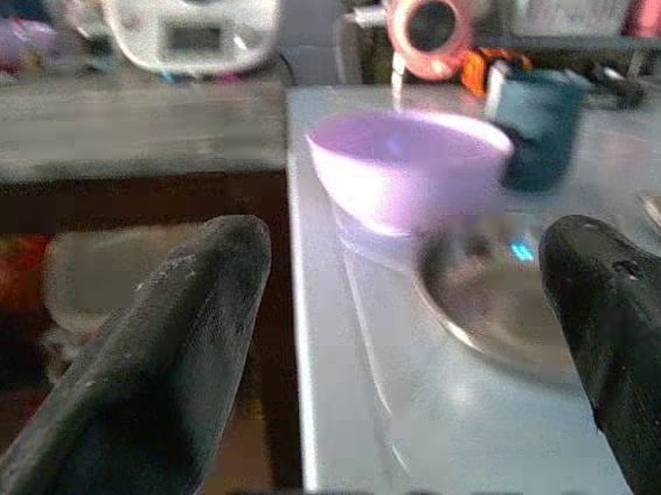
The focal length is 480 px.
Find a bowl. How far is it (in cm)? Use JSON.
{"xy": [450, 174], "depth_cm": 28.5}
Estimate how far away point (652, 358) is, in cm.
6.3
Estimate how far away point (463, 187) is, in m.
0.295
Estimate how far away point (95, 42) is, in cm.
92.5
